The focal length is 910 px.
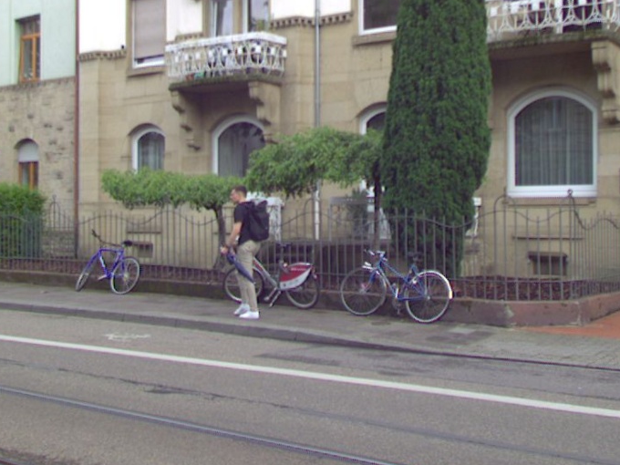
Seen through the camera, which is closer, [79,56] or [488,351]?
[488,351]

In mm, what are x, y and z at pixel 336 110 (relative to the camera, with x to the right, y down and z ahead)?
(580, -2700, 20706)

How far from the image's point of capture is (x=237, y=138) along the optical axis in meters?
23.2

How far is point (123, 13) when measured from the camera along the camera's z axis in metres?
24.8

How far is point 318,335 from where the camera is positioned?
1145cm

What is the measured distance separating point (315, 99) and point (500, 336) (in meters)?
10.6

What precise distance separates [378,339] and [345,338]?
415 mm

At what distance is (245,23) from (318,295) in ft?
34.8

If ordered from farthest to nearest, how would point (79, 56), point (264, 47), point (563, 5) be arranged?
point (79, 56)
point (264, 47)
point (563, 5)

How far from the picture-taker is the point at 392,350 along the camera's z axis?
10915 millimetres

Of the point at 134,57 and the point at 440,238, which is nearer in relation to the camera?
the point at 440,238

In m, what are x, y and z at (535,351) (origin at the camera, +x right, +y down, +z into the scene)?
(2.51, 1.29, 10.47)

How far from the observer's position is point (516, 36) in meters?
17.0

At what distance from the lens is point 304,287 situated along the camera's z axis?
44.5 feet

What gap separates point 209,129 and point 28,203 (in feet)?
18.3

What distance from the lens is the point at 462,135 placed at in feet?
42.5

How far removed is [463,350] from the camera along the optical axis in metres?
10.6

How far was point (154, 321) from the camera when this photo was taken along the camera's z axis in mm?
12835

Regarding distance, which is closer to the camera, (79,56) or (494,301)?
(494,301)

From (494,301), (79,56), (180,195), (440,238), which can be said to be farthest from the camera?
(79,56)

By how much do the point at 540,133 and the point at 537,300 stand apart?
22.2 feet

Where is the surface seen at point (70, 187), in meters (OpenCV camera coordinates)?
(-6.95, -1.27, 25.96)

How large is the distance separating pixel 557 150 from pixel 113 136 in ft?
40.8
